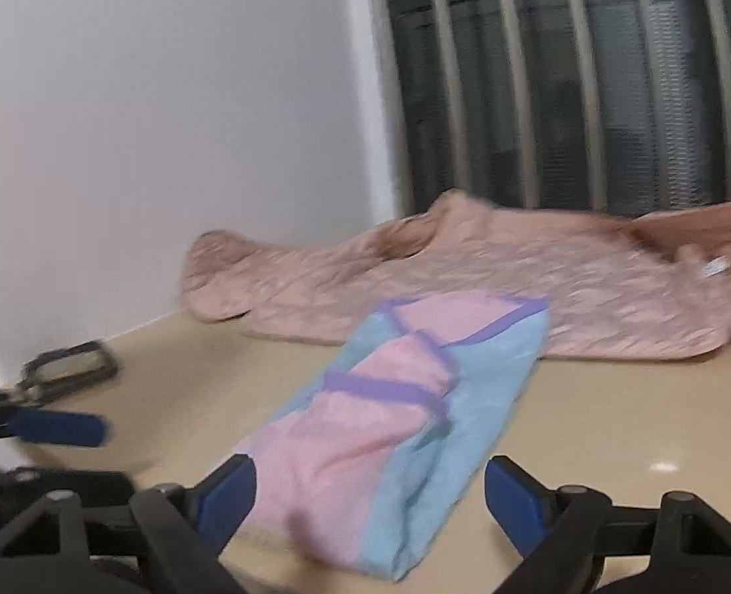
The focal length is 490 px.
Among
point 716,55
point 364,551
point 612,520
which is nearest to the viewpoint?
point 612,520

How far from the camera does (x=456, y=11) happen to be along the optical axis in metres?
0.89

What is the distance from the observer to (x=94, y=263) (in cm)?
57.5

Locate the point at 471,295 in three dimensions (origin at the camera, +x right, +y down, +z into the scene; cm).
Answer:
(10.6, -0.2, 48.8)

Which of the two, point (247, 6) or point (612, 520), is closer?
point (612, 520)

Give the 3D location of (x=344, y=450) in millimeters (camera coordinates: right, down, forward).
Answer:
(-10, 70, 216)

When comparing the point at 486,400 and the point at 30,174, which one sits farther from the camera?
the point at 30,174

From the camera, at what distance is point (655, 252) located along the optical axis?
648mm

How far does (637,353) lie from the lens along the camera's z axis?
33.1 cm

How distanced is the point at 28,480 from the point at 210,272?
61.5cm

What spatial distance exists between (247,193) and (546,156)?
22.00 inches

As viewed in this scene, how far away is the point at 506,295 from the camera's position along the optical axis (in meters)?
0.48

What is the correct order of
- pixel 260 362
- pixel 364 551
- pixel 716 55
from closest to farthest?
pixel 364 551
pixel 260 362
pixel 716 55

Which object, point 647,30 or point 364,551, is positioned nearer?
point 364,551

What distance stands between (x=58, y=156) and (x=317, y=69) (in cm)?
59.4

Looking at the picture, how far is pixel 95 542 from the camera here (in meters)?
0.07

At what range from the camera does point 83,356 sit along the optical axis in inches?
19.76

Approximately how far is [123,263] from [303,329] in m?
0.31

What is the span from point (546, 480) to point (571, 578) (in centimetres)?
18.0

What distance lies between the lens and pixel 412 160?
1.02 m

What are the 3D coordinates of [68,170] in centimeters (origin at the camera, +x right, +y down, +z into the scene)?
(-37.6, -16.9, 52.9)

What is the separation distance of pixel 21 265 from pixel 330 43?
0.78 meters

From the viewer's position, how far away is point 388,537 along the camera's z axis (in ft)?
0.57
